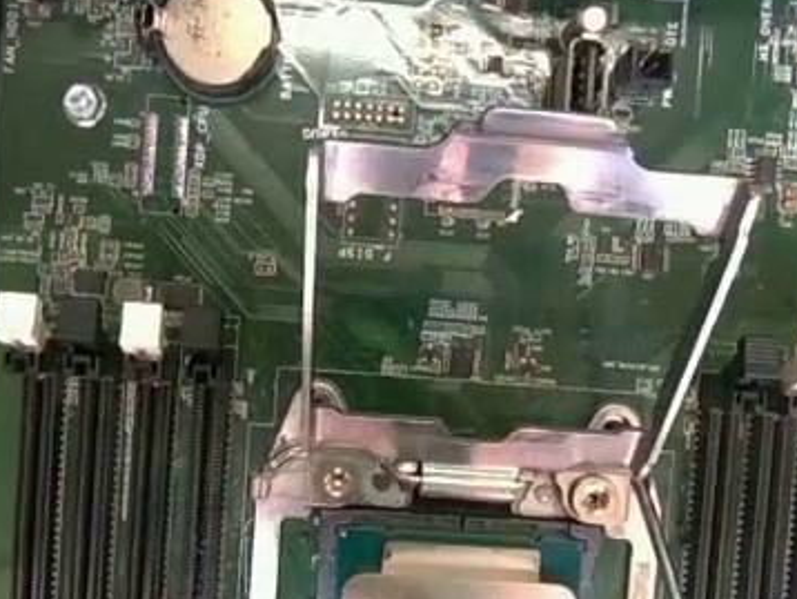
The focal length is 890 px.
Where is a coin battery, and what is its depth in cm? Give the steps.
Position in the image: (212, 23)
Edge pixels: (164, 66), (272, 0)
Apparent size = √((272 − 164)² + (66 − 0)²) = 127 px
Physical size ≈ 2.3 cm
Depth = focal length × physical size ÷ apparent size = 890 × 2.3 ÷ 127 = 16.1 cm
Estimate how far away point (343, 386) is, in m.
0.164
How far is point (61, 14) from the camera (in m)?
0.160
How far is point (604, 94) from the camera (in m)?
0.158
